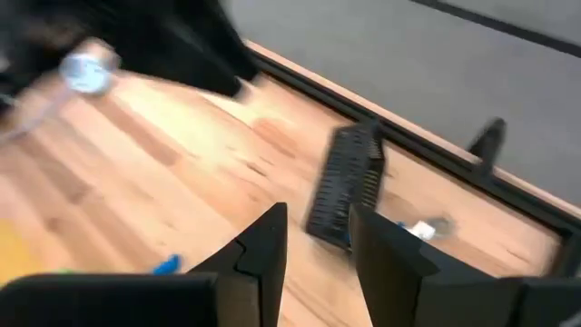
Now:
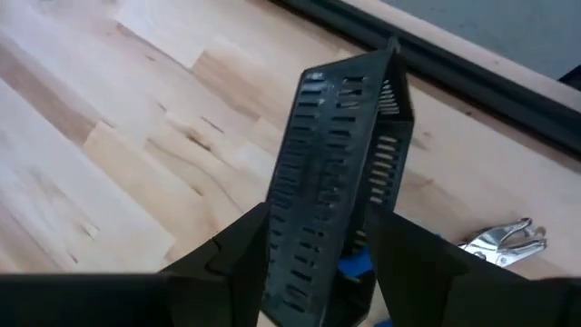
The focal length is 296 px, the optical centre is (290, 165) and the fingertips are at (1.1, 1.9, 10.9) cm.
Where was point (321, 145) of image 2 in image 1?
[343, 171]
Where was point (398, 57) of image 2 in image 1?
[380, 129]
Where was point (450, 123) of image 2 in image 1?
[407, 165]
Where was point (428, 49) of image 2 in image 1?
[394, 126]
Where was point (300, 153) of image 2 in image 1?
[333, 173]
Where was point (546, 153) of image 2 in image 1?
[457, 182]
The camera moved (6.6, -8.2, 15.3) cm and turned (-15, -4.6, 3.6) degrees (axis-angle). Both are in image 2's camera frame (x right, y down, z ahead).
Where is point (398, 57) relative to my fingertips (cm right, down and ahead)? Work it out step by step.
In image 1: (380, 129)
Lens distortion: small, but the point shifts too little to triangulate reliably
Depth: about 14.6 cm
Right of the camera = (x - centre x) * depth / focal length = (398 - 290) * 14.6 / 296 = 5.3 cm
Down from the camera = (y - centre y) * depth / focal length = (57 - 165) * 14.6 / 296 = -5.3 cm
From the fingertips = (right, down, depth) - fingertips = (5.3, -5.3, 14.6) - (1.1, 1.9, 10.9) = (4.2, -7.2, 3.7) cm
Would closing now pinch that exact spot? no
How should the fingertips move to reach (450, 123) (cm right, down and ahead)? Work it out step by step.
In image 1: (407, 165)
Lens distortion: small
Corrected for the turn = (407, 165) rotated by (15, 4.6, -3.6) degrees = (438, 75)
Shift in y = 75 - 123 = -48 px
Pixels from centre = 75 - 165 = -90 px
Depth = (focal length * move down - pixels from centre * move ahead) / shift = (296 * (-8.2) - (-90) * 15.3) / (-48) = (-2427.2 - (-1377)) / (-48) = -1050.2 / (-48) = 21.9 cm
Right of the camera = (x - centre x) * depth / focal length = (450 - 290) * 21.9 / 296 = 11.8 cm
Down from the camera = (y - centre y) * depth / focal length = (123 - 165) * 21.9 / 296 = -3.1 cm
From the fingertips = (right, down, depth) - fingertips = (11.8, -3.1, 21.9) - (1.1, 1.9, 10.9) = (10.7, -5.0, 11.0) cm
Would closing now pinch that exact spot? no
